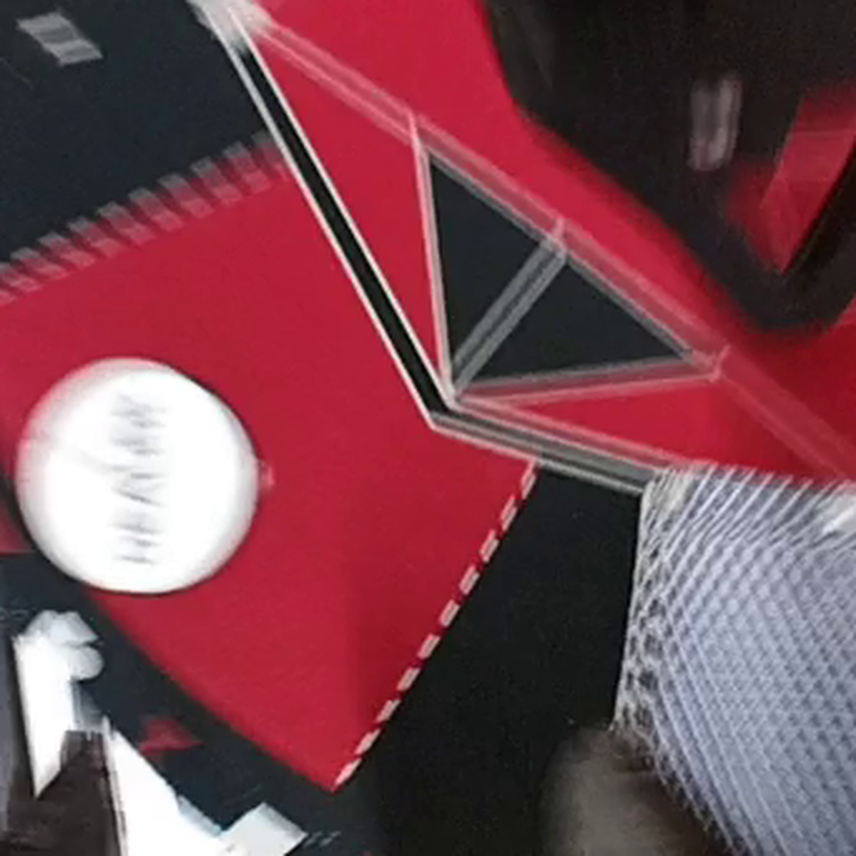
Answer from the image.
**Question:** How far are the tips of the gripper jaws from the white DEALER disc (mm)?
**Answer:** 88

